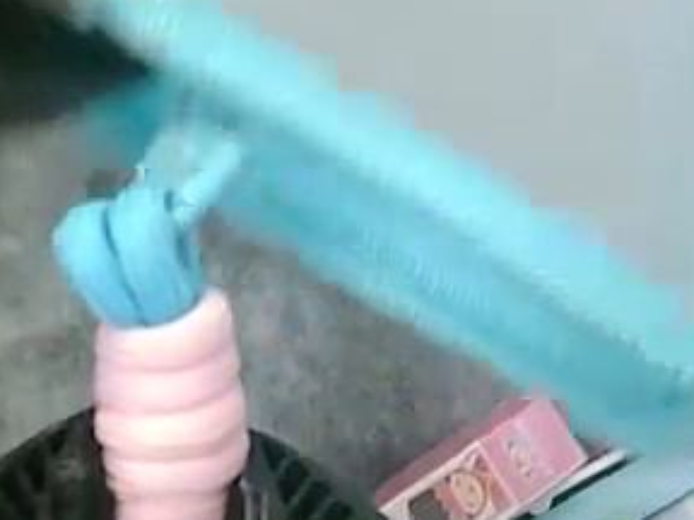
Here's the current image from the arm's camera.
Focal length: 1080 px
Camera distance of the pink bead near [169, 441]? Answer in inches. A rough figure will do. 5
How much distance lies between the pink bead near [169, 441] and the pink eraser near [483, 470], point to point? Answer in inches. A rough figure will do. 4
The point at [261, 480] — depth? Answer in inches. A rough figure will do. 5
